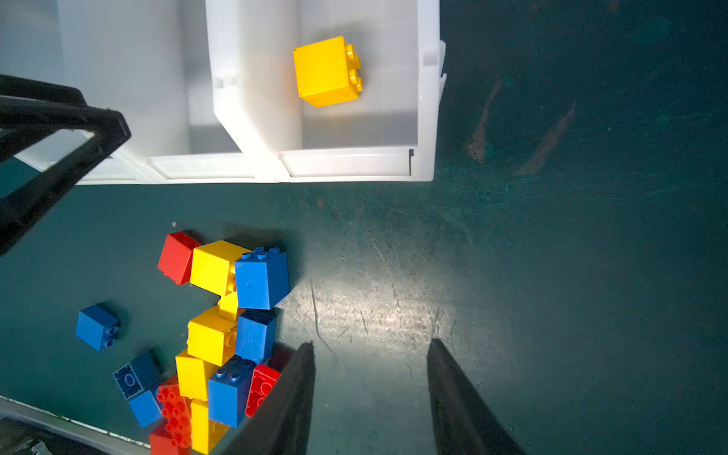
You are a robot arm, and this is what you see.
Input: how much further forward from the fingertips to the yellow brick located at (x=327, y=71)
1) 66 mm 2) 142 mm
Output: 2) 142 mm
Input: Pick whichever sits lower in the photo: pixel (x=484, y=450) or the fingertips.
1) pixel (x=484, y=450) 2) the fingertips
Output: 1) pixel (x=484, y=450)
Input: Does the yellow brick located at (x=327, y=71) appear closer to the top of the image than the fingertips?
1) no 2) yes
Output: 2) yes
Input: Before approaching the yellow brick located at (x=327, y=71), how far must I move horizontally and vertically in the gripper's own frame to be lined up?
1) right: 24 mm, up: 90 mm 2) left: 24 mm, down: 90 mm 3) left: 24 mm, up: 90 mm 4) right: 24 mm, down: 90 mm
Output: 3) left: 24 mm, up: 90 mm
